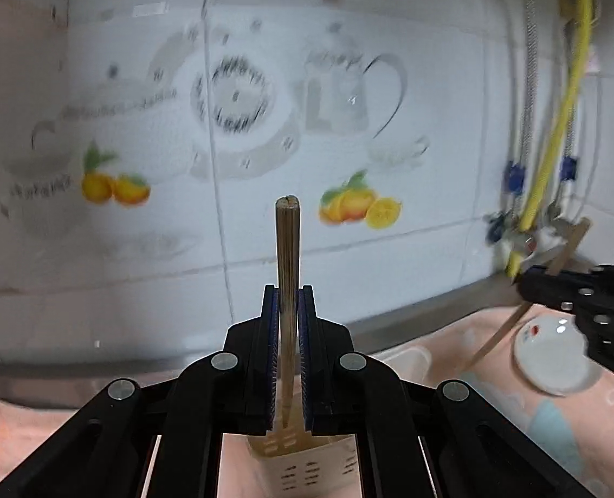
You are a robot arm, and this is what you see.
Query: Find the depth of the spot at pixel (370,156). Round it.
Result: ~13 inches.
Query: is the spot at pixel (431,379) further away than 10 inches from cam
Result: Yes.
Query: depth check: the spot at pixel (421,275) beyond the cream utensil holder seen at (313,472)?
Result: Yes.
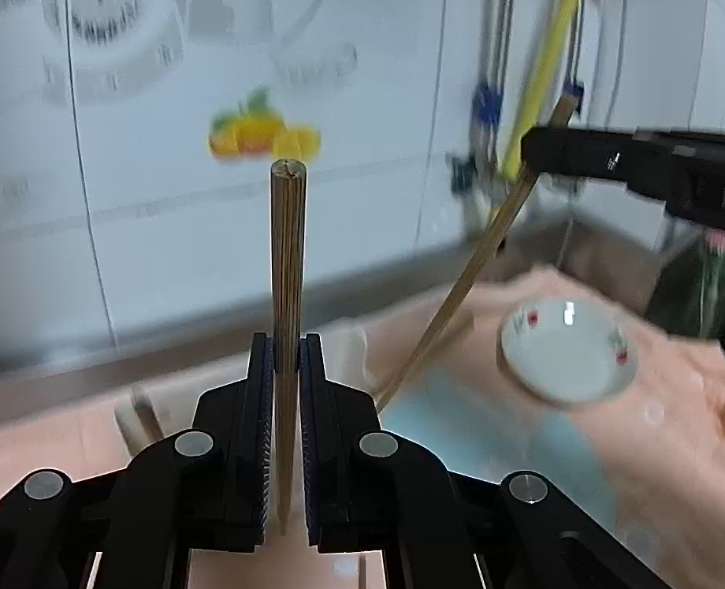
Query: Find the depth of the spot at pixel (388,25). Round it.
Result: ~15 inches.
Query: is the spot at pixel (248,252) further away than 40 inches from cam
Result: No.
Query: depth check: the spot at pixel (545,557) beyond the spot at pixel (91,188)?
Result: No.
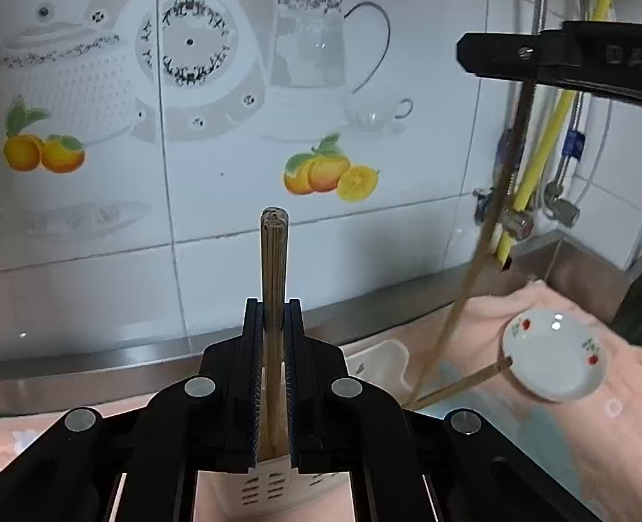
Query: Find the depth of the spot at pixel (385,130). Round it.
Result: ~14 inches.
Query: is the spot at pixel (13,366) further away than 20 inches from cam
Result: No.
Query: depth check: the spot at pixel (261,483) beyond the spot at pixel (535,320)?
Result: No.
